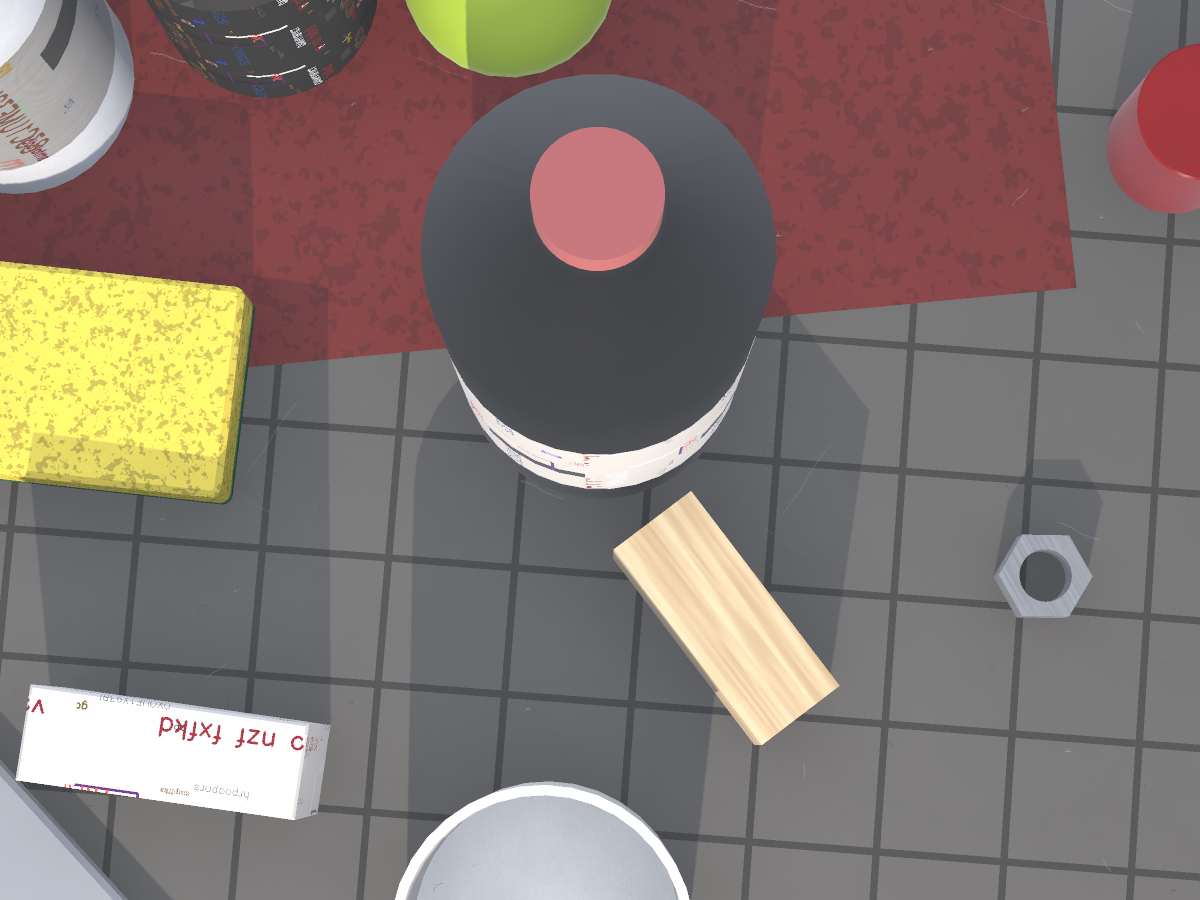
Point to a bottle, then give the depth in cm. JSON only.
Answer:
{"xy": [598, 279], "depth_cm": 70.8}

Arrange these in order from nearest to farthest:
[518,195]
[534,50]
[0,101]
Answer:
[518,195], [0,101], [534,50]

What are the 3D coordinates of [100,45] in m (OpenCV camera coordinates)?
(-0.152, -0.123, 0.938)

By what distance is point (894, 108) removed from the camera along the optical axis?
100.3 cm

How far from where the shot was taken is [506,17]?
3.110 feet

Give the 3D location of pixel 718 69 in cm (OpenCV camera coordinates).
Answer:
(3.8, -12.4, 100.4)

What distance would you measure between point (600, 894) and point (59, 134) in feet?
0.953

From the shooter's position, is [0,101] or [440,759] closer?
[0,101]

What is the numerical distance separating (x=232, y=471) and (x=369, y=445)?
45 millimetres

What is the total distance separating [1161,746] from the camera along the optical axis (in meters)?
0.984

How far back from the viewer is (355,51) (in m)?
0.996

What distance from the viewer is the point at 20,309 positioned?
0.965 meters

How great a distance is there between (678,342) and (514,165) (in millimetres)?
58

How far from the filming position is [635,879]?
38.44 inches

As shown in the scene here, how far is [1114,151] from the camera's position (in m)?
0.986

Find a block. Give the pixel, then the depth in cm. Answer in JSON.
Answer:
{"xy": [724, 619], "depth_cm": 94.1}

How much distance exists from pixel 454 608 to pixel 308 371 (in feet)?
0.295

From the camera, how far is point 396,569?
990mm

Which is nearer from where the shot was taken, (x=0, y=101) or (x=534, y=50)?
(x=0, y=101)
